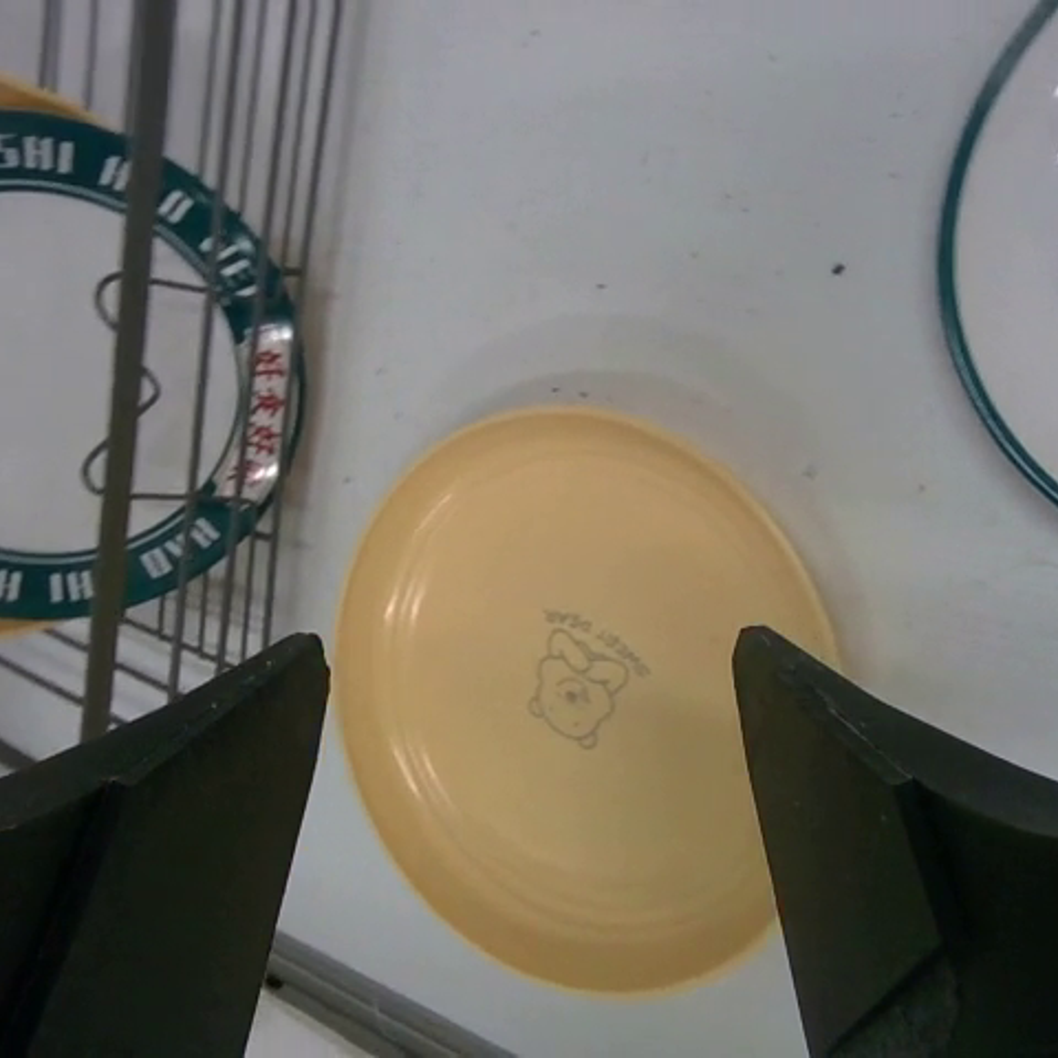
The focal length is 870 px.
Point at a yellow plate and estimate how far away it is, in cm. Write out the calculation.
Position in the image: (558, 578)
Opposite edges: (509, 964), (638, 421)
Span in the image = √((638 - 509)² + (964 - 421)²) = 558 px
Physical span ≈ 19.4 cm
Distance = focal length · physical span / span in the image = 870 · 19.4 / 558 = 30.2 cm
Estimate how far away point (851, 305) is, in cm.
25.9
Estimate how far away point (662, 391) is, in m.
0.292
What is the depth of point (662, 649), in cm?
29.4
